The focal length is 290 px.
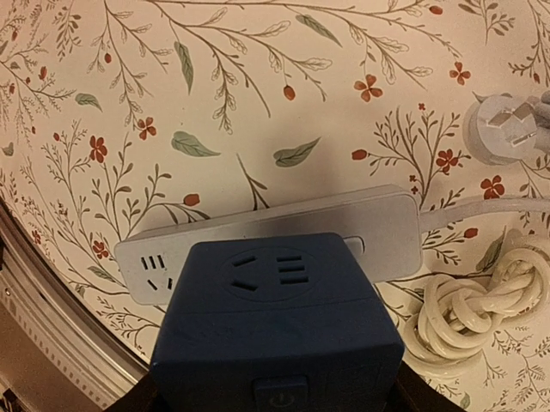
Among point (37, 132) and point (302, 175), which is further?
point (37, 132)

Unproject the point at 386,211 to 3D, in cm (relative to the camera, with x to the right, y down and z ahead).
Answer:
(5.0, 0.3, 12.7)

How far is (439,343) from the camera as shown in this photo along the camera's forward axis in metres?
0.13

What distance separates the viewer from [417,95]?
136 millimetres

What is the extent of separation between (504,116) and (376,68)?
72 mm

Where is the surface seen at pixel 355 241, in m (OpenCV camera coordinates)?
(0.036, 0.017, 0.132)

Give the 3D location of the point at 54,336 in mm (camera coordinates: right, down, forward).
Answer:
(-255, 152, 246)

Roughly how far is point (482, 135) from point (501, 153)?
0.044 feet

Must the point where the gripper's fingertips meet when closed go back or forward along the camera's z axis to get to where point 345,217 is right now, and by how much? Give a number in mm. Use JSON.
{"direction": "forward", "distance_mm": 37}

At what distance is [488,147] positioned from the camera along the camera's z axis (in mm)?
117

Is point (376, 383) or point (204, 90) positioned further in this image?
point (204, 90)

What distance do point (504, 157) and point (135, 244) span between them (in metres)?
0.21

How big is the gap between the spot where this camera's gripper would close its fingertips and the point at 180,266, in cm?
8.3

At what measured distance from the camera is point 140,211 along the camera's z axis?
0.596 ft

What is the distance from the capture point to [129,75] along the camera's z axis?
0.528 feet

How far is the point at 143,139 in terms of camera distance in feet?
0.56

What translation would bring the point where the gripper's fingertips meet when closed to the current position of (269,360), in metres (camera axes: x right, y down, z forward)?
(-0.003, -0.020, -0.037)

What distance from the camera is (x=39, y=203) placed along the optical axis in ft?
0.66

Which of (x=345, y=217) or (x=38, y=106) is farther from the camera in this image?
(x=38, y=106)

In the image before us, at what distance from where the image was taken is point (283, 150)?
0.16 m

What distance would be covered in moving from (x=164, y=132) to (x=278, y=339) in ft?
0.48

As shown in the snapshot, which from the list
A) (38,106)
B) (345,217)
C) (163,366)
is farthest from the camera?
(38,106)

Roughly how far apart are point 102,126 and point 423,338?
9.51 inches

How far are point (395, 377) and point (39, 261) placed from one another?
31.1 cm

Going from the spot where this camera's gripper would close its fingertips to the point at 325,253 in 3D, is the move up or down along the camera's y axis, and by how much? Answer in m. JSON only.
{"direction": "up", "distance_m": 0.036}

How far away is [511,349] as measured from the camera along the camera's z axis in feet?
0.52

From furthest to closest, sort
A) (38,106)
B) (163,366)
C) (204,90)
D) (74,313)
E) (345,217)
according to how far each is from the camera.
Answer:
(74,313)
(38,106)
(204,90)
(345,217)
(163,366)
